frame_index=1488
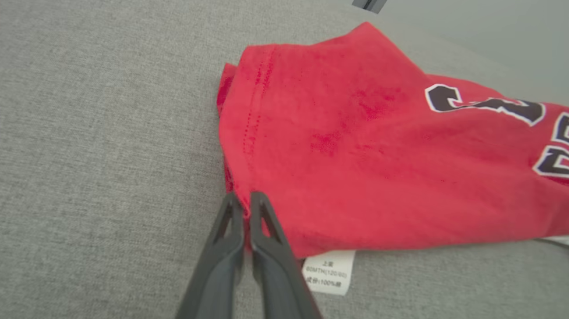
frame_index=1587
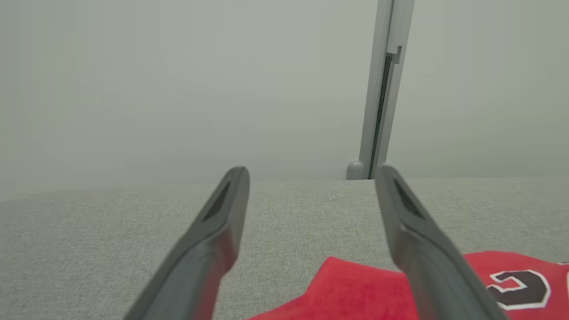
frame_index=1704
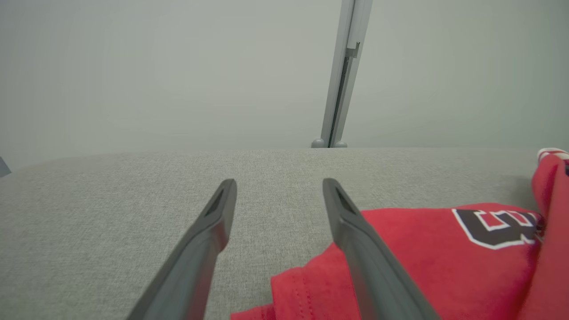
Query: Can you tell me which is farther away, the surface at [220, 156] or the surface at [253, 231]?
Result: surface at [220, 156]
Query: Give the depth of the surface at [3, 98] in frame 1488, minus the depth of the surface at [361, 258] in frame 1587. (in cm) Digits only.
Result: -14.1
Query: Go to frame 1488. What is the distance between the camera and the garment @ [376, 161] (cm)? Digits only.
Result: 17.4
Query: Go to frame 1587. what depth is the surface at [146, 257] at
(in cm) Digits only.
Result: 29.2
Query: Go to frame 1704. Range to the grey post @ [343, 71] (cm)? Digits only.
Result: 58.0
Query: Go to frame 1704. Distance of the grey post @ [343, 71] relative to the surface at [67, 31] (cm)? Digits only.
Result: 66.6
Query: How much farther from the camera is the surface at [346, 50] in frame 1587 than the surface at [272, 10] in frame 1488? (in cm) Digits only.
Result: 34.6
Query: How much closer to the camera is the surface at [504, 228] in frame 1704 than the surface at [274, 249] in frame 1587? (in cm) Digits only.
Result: 14.7
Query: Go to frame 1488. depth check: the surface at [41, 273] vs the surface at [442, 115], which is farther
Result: surface at [442, 115]
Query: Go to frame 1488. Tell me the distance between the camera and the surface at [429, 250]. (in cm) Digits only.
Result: 17.8
